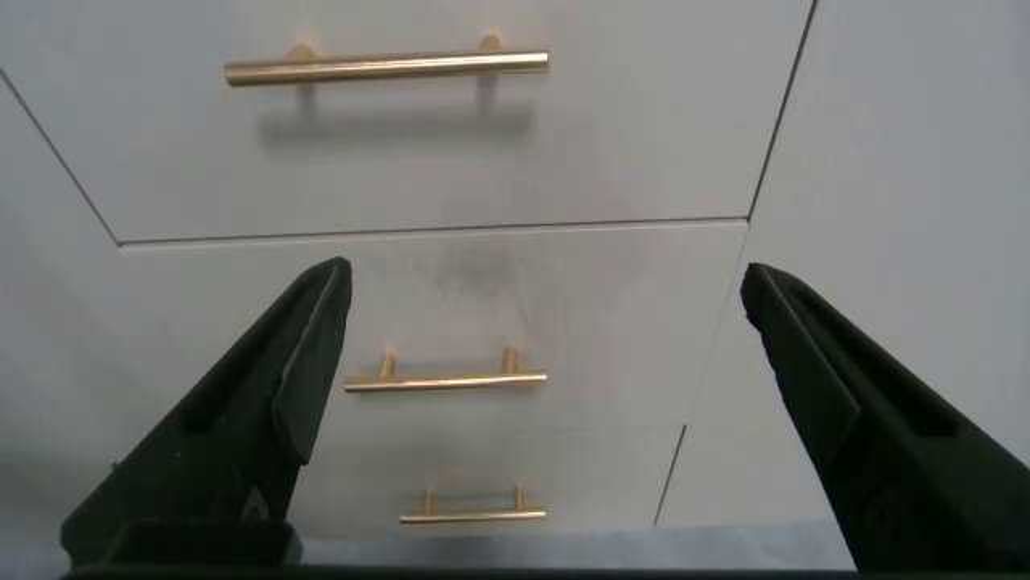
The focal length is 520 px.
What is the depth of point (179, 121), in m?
0.251
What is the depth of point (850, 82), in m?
0.249
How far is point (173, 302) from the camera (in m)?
0.331
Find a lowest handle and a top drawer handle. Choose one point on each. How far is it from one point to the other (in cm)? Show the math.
Lowest handle: at (475, 514), depth ≈ 54.0 cm
Top drawer handle: at (387, 68), depth ≈ 21.2 cm
Offset in the image plane ≈ 32.3 cm
Depth offset = 54.0 - 21.2 = 32.8 cm
Straight-line distance = √(offset in the image plane² + depth offset²) = √(32.3² + 32.8²) = 46.0 cm
